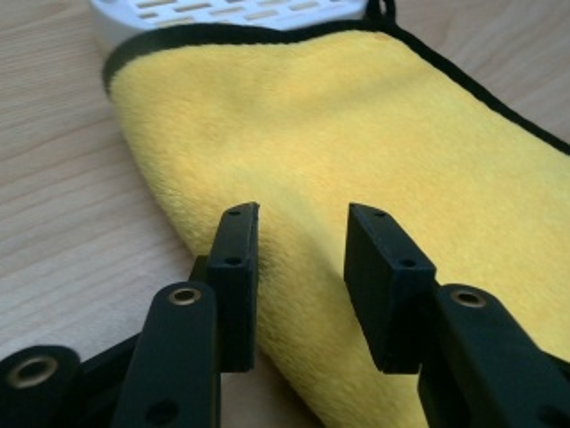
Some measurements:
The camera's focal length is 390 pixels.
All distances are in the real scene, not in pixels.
Operator: Find the distance between point <271, 393> and point <554, 311>.
Robot: 9.4 centimeters
Operator: Estimate the distance between the camera and point <335, 405>.
Robot: 8.7 centimeters
Operator: From where this photo was taken, how far away is point <271, 393>?
Robot: 10.8 centimeters
Operator: Estimate depth: point <116, 380>.
Robot: 6.2 centimeters
